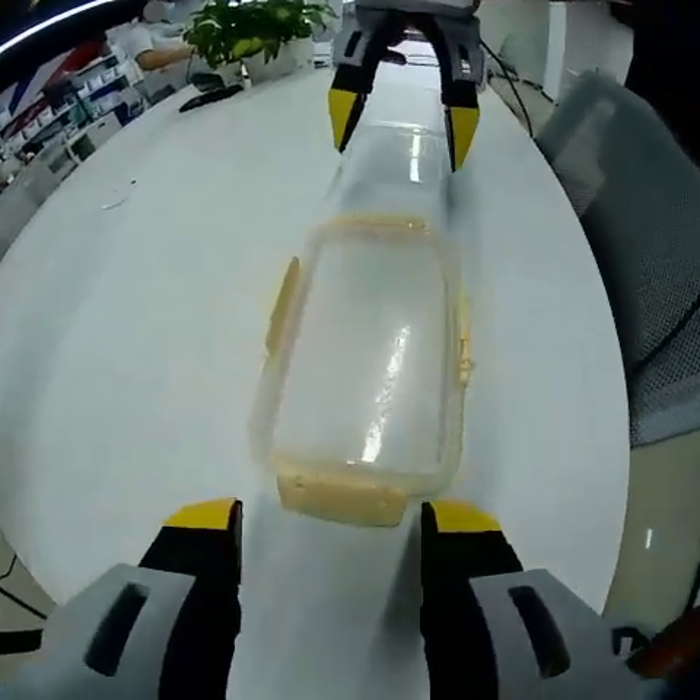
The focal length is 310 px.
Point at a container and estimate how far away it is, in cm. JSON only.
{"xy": [356, 429], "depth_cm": 15.7}
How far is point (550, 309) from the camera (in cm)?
17.3
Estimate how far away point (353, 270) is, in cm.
20.2
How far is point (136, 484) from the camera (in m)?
0.156
